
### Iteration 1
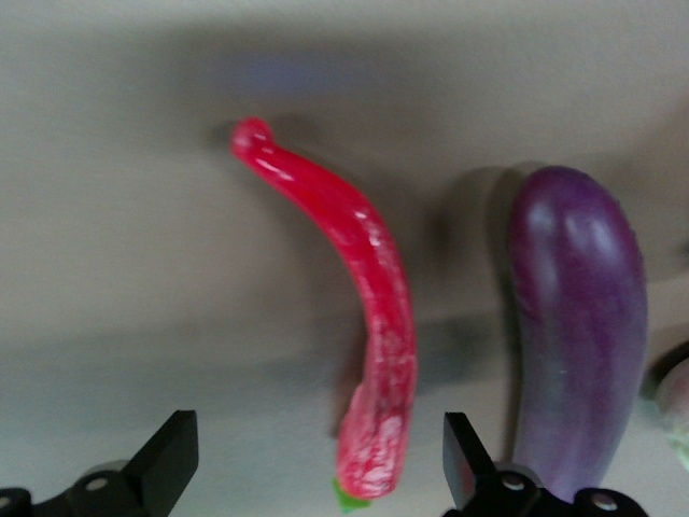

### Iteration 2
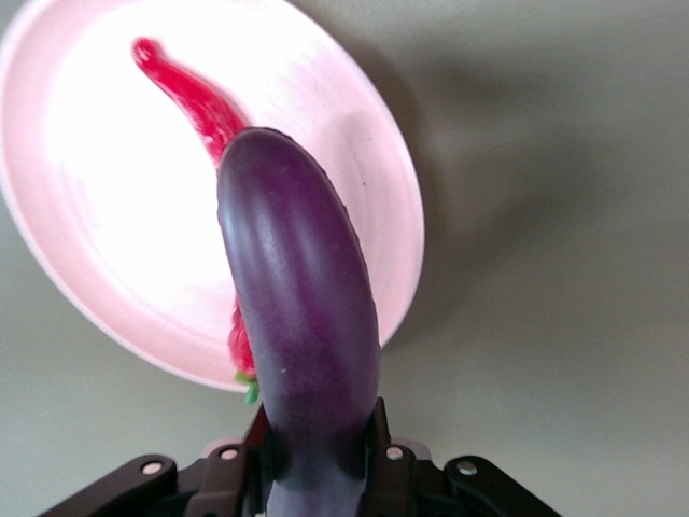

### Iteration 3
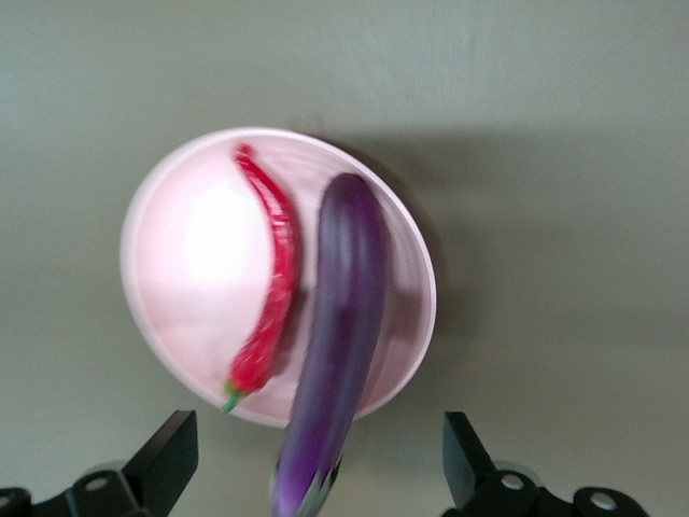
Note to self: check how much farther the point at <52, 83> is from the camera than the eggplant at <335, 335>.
The distance from the camera to the point at <52, 83> exceeds that to the eggplant at <335, 335> by 39 mm.

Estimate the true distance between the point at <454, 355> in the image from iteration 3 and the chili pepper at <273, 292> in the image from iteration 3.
The vector from the point at <454, 355> in the image from iteration 3 to the chili pepper at <273, 292> in the image from iteration 3 has a length of 130 mm.

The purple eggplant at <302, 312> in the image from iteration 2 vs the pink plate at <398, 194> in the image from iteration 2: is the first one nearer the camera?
yes

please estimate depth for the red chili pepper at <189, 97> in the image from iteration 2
From where the picture was taken, the red chili pepper at <189, 97> in the image from iteration 2 is about 183 mm away.

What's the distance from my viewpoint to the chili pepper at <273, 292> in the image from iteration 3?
The picture puts the chili pepper at <273, 292> in the image from iteration 3 at a depth of 275 mm.

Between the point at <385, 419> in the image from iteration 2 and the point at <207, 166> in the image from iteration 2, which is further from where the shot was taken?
In terms of distance to the camera, between the point at <207, 166> in the image from iteration 2 and the point at <385, 419> in the image from iteration 2 the larger belongs to the point at <207, 166> in the image from iteration 2.

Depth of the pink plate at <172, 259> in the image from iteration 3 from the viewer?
The pink plate at <172, 259> in the image from iteration 3 is at a depth of 279 mm.

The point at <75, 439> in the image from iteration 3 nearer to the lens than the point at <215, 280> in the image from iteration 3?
no

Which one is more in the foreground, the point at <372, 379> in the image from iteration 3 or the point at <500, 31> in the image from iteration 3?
Of the point at <372, 379> in the image from iteration 3 and the point at <500, 31> in the image from iteration 3, nearest the camera position is the point at <500, 31> in the image from iteration 3.

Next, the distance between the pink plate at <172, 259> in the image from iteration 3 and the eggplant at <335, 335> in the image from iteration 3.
The eggplant at <335, 335> in the image from iteration 3 lies at a distance from the pink plate at <172, 259> in the image from iteration 3 of about 130 mm.

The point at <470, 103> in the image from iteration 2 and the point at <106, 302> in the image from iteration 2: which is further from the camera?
Of the point at <470, 103> in the image from iteration 2 and the point at <106, 302> in the image from iteration 2, the one sitting further away is the point at <106, 302> in the image from iteration 2.

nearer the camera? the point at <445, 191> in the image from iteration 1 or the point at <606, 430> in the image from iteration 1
Comparing the point at <445, 191> in the image from iteration 1 with the point at <606, 430> in the image from iteration 1, the nearer to the camera is the point at <445, 191> in the image from iteration 1.

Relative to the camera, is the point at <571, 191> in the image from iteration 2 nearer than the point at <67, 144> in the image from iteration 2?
yes

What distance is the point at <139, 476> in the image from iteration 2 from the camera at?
The point at <139, 476> in the image from iteration 2 is at a depth of 104 mm.

